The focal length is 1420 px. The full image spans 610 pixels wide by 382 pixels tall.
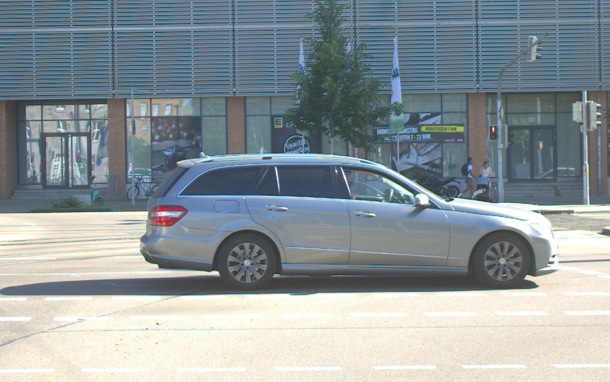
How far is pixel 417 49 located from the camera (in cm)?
6223

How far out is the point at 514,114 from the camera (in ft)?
179

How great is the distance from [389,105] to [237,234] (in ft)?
130

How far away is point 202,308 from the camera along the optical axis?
1409 cm

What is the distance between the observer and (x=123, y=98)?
6330 centimetres

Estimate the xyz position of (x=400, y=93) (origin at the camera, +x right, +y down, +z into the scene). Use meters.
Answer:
(4.24, -4.29, 62.65)

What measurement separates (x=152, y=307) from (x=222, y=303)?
2.45ft

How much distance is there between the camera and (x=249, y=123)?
207ft

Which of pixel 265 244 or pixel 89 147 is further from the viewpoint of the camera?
pixel 89 147

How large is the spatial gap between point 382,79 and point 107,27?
1555 centimetres

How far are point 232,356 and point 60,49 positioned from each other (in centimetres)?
5367

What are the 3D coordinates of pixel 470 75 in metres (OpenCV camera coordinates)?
(7.26, -5.03, 62.23)

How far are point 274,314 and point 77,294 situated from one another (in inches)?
109

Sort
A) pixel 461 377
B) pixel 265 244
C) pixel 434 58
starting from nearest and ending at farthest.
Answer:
pixel 461 377, pixel 265 244, pixel 434 58

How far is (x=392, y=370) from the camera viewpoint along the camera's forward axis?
10.3 metres

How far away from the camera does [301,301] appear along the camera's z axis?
14665mm

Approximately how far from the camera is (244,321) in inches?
512

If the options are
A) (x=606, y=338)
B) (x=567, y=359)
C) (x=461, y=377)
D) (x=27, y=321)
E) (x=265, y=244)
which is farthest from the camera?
(x=265, y=244)

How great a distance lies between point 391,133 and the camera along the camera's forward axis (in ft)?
181

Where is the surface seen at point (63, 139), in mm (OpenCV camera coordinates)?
(-11233, -2390, 65744)

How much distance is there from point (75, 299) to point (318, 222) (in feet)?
9.19

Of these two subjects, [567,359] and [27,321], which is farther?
[27,321]

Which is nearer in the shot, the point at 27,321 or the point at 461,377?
the point at 461,377
